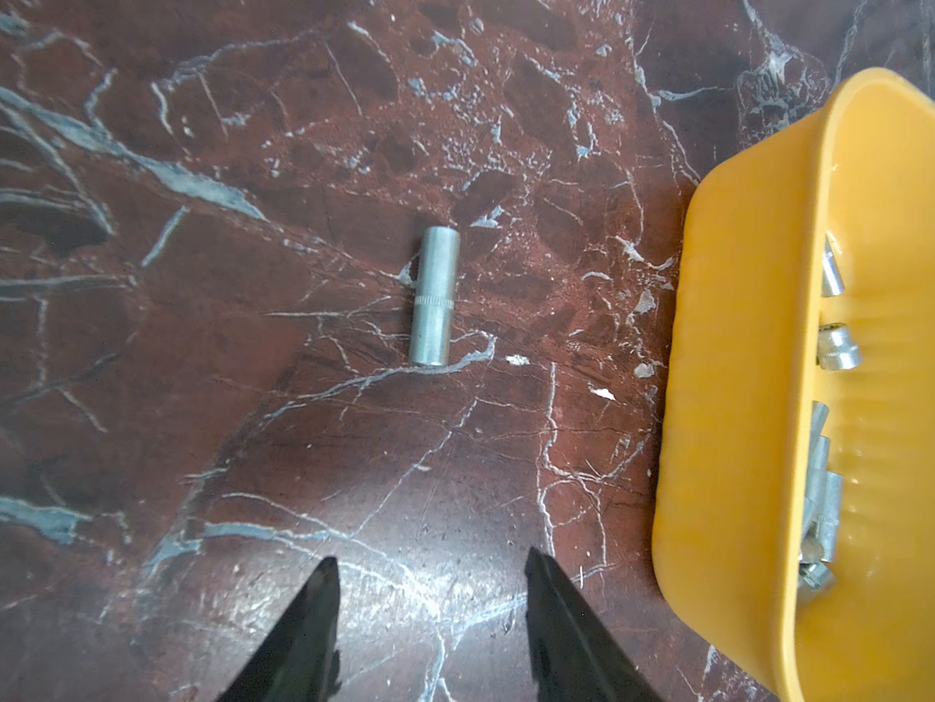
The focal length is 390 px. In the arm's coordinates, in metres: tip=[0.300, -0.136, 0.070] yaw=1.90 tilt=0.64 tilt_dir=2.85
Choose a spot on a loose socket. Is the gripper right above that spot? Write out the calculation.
Loose socket: at (435, 296)
Where the gripper would land: (376, 499)
Offset right in the picture: about 0.018 m
Offset up in the picture: about 0.070 m
Picture right, in the arm's axes = (cos(yaw), sin(yaw)) = (cos(1.90), sin(1.90)) = (-0.323, 0.946)
Picture up, in the arm's axes = (-sin(yaw), cos(yaw)) = (-0.946, -0.323)
Move = offset right * picture right + offset up * picture up = 0.018 * (-0.323, 0.946) + 0.070 * (-0.946, -0.323) = (-0.072, -0.006) m
Target = tip + move = (0.300, -0.136) + (-0.072, -0.006) = (0.228, -0.142) m
Distance to move = sqrt((-0.072)^2 + (-0.006)^2) = 0.072 m
Lined up (within 0.02 m)? 0.072 >= 0.02, so no
